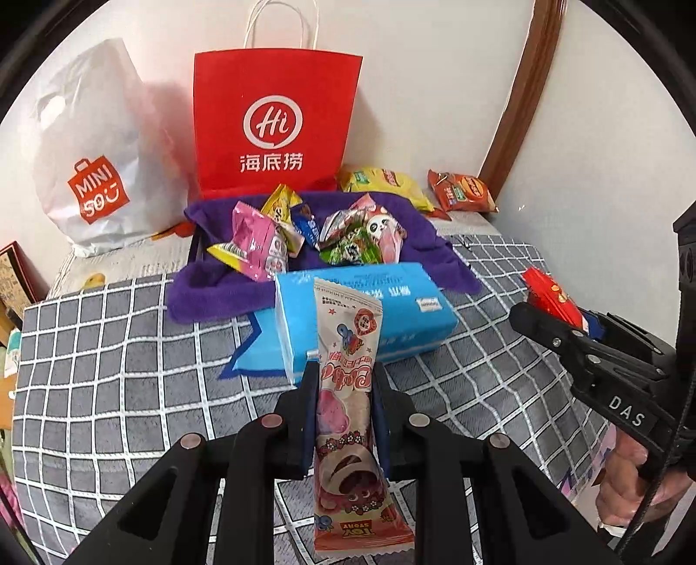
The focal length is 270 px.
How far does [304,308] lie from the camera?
0.695 feet

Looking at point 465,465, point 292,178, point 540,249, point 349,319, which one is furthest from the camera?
point 540,249

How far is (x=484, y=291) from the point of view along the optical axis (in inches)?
13.82

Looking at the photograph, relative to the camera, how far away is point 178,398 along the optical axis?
19.2 cm

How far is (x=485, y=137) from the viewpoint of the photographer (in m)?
0.529

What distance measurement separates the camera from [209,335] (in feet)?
0.791

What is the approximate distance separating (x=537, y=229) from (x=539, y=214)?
0.039 metres

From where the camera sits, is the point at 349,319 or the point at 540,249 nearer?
the point at 349,319

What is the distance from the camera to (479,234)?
0.495 metres

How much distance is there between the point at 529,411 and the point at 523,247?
42.0 centimetres

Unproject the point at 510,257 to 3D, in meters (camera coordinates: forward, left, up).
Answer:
(0.448, -0.329, 0.088)

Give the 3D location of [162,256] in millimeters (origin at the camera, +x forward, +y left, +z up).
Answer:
(308, 251, 64)

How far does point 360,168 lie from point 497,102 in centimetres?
42.5

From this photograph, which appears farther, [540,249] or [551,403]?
[540,249]

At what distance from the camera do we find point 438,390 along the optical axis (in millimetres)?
241

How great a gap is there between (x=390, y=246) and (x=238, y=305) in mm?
175

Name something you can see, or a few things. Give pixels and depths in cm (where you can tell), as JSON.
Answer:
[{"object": "long pink-and-white snack packet", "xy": [345, 347], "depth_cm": 10.7}, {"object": "blue tissue pack", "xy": [417, 317], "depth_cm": 22.7}, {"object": "white plastic bag", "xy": [95, 157]}, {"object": "purple-cloth-lined box", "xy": [217, 286]}, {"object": "red paper bag", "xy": [273, 121], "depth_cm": 30.6}]

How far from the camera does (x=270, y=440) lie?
0.068m
